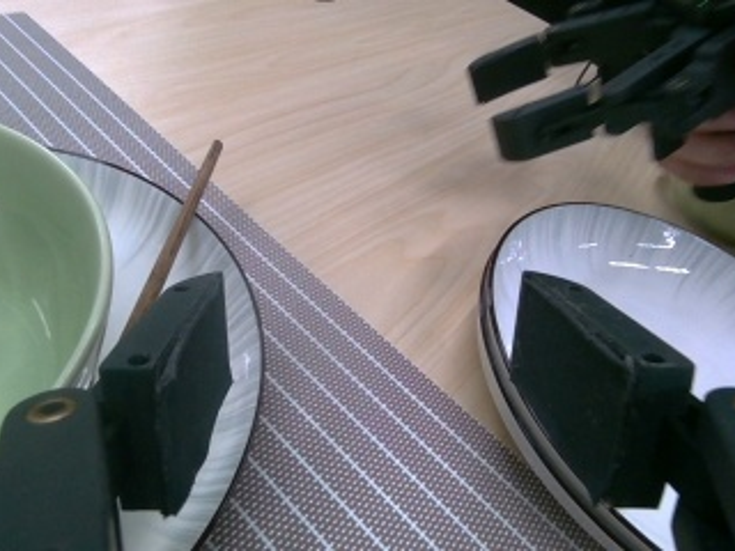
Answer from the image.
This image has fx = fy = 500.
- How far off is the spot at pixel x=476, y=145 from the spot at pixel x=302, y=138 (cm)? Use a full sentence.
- The actual distance between the spot at pixel x=302, y=138 and the spot at pixel x=476, y=145 is close to 12.5 cm.
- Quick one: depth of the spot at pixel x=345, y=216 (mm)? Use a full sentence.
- The spot at pixel x=345, y=216 appears at a camera distance of 256 mm.
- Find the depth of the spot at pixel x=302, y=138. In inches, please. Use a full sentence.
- From the viewpoint of this photo, the spot at pixel x=302, y=138 is 11.5 in away.
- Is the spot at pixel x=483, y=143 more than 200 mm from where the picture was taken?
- Yep
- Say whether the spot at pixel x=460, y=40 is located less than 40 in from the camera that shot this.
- Yep
